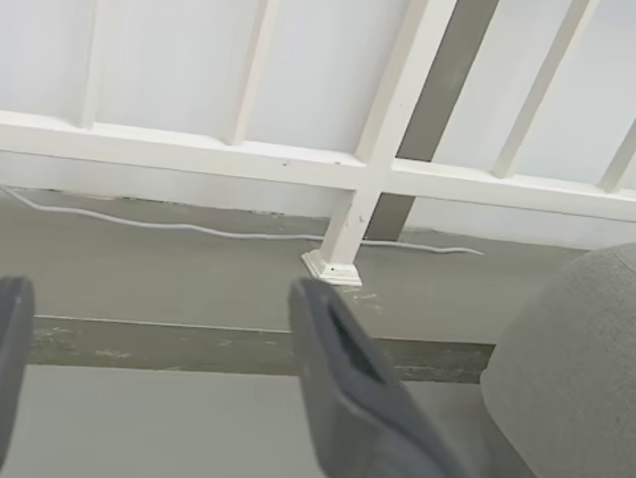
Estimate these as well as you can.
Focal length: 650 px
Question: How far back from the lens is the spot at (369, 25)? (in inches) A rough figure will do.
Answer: 41

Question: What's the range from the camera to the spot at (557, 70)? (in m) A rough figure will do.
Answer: 0.92

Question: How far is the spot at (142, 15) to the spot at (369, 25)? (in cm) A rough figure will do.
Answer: 35

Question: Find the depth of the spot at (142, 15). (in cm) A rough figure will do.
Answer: 91

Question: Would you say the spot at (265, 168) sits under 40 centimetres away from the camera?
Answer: no

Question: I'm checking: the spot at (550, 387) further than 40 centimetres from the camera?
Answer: yes

